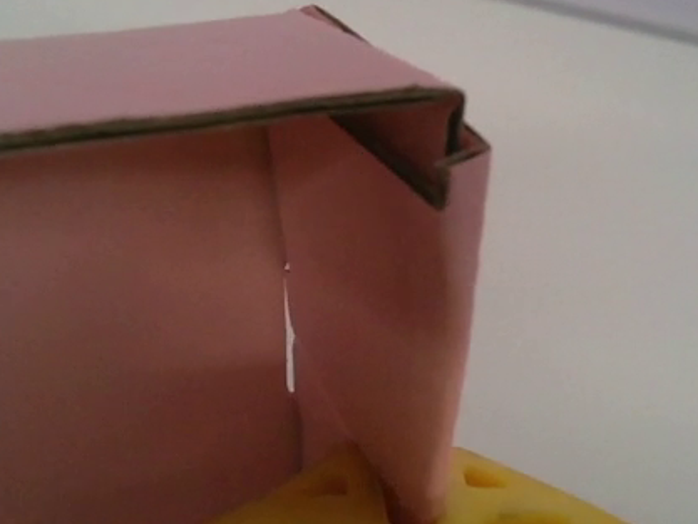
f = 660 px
Operator: At what distance from the camera does pixel x=688, y=129 appear? Answer in centimetres. Digits only.
Robot: 37.3
Operator: Depth estimate for pixel x=675, y=377, please. Answer in centimetres. Digits only.
Robot: 28.2
Operator: Please tell me whether pixel x=246, y=14 or pixel x=74, y=476 is farther from the camera.
Robot: pixel x=246, y=14
Operator: Checking: how far is pixel x=74, y=476 from pixel x=425, y=496? Answer in centimetres. Digits only.
Robot: 7.8
Operator: Say which is more distant from the camera: pixel x=484, y=390 or pixel x=425, y=496.
Robot: pixel x=484, y=390
Operator: Give me the range from the camera to pixel x=97, y=263. Answer in centimetres. Digits only.
Robot: 10.7
